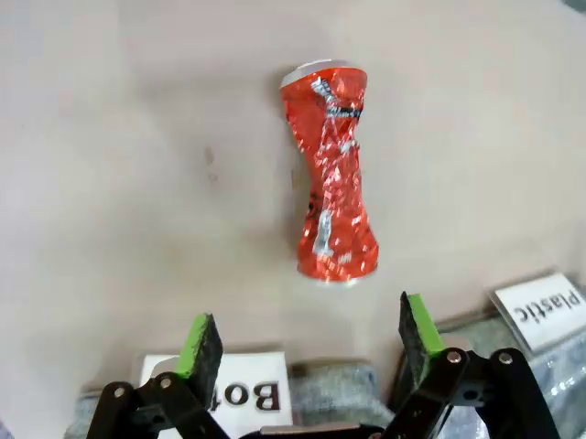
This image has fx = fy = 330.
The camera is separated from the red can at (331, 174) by 18cm.
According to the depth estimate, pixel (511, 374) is 8cm from the camera.
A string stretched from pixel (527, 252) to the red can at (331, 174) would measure 25cm.
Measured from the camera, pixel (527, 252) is 28cm away.
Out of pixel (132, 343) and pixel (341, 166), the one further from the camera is pixel (132, 343).
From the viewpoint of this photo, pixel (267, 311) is 24cm away.
